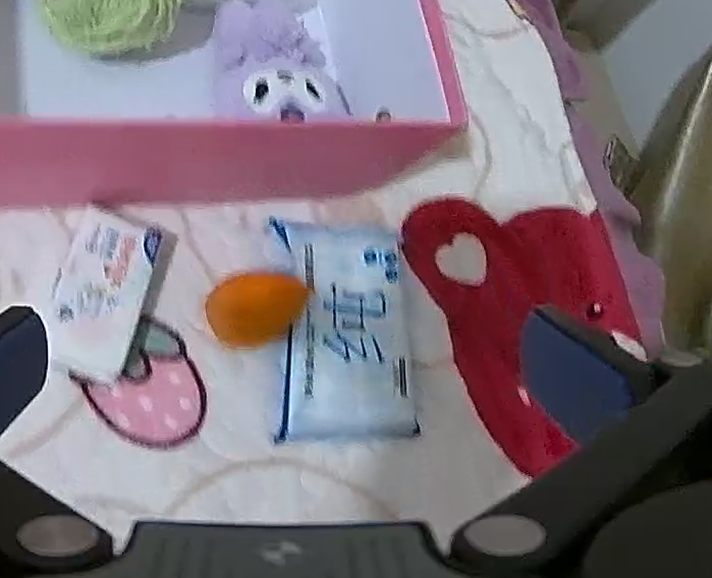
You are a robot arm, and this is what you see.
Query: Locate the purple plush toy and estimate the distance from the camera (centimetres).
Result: x=275, y=81, 41.2cm
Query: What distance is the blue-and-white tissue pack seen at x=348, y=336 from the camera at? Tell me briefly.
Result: Maybe 42.4cm.
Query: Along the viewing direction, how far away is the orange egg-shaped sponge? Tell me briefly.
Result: Its depth is about 38.7cm.
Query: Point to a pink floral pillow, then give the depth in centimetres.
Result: I don't see the pink floral pillow anywhere in the frame.
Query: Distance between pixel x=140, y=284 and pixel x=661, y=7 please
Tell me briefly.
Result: Looks like 90.3cm.
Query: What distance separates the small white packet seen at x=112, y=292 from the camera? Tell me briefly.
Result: The depth is 36.4cm.
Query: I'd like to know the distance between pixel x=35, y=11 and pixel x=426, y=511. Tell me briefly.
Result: The distance is about 36.8cm.
